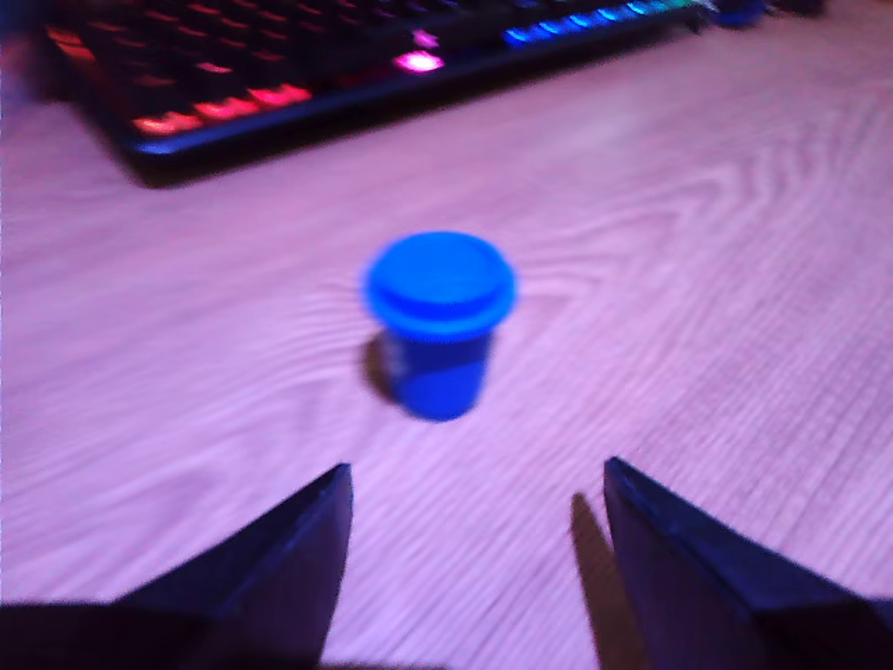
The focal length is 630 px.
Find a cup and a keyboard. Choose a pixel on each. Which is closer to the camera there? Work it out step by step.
Cup: at (438, 286), depth ≈ 13.6 cm
Keyboard: at (177, 77), depth ≈ 24.7 cm
Depths: 13.6 < 24.7
Closer to the camera: cup
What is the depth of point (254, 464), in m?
0.154
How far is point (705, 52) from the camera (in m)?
0.391
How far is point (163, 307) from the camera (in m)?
0.198
